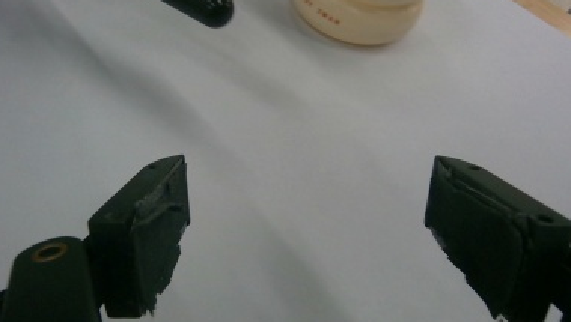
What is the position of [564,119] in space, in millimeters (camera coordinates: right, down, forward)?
(206, -31, 247)

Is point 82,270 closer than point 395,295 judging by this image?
Yes

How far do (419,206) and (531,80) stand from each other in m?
0.169

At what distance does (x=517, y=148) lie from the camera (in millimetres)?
223

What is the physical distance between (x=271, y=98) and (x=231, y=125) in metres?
0.034

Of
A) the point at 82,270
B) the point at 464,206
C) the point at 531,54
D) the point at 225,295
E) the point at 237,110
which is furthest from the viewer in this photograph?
the point at 531,54

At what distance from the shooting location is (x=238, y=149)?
182 mm

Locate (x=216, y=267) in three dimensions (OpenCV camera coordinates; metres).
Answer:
(-0.032, 0.049, 0.149)

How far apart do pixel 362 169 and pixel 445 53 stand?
14.1 centimetres

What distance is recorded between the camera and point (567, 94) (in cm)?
26.3

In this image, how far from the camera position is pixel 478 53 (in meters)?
0.270

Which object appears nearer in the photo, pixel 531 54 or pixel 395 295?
pixel 395 295

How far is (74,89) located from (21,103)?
0.026m

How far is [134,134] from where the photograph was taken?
0.175 metres

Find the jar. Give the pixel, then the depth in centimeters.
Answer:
(357, 6), 21.4 centimeters

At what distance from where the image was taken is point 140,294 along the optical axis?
67 millimetres

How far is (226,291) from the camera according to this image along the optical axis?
145 millimetres

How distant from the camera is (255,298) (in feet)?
0.479
